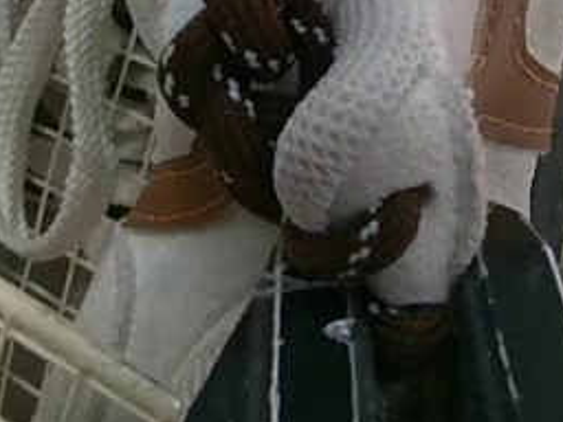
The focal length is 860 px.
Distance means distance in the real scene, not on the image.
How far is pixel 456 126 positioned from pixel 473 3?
17 millimetres

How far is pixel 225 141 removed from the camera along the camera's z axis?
7.8 cm

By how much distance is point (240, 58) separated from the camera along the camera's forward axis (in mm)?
75

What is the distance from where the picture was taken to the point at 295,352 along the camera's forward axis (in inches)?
2.62

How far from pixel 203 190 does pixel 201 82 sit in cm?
2.3

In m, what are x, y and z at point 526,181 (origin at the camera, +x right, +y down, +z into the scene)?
(0.029, -0.004, 0.103)

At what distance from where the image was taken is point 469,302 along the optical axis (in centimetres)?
7.2

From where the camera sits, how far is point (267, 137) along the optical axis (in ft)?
0.25

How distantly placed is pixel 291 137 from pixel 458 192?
1.5 centimetres

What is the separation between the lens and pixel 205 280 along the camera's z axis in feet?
0.32

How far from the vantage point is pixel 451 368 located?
0.247 ft

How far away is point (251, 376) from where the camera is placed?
6.6 centimetres

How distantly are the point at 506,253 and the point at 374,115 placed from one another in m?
0.02

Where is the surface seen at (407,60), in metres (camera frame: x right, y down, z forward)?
(0.010, -0.012, 0.067)

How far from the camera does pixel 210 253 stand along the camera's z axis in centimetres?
9.8

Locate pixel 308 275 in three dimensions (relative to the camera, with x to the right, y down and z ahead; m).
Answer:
(0.002, 0.005, 0.073)
